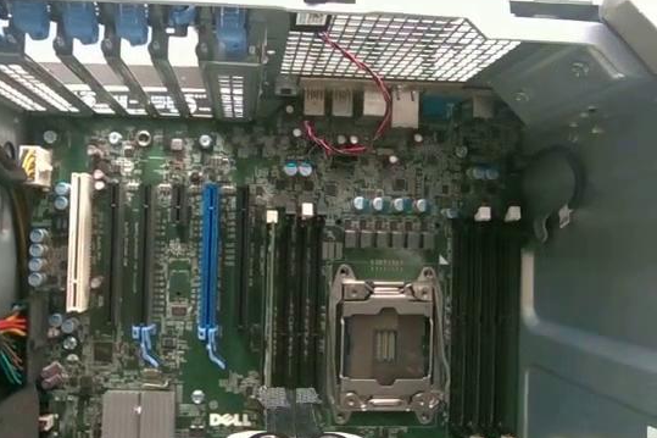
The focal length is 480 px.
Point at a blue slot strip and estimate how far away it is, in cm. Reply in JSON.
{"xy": [78, 14], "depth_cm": 19.0}
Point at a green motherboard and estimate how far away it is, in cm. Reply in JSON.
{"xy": [306, 215], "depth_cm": 30.0}
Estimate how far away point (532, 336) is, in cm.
31.1
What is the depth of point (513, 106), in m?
0.28
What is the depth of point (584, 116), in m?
0.25
